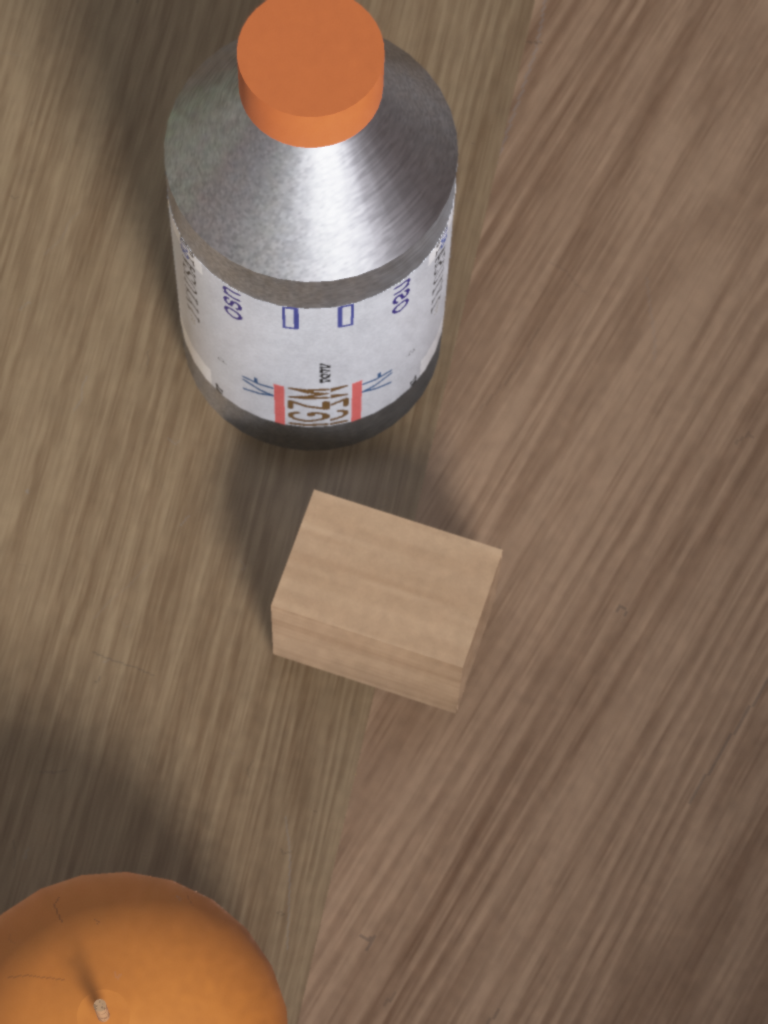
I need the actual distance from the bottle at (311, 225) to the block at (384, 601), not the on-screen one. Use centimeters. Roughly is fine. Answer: 9
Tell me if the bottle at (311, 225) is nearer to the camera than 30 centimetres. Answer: No.
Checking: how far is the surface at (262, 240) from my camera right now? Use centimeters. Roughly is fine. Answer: 61
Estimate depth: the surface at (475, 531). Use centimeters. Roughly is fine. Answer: 70
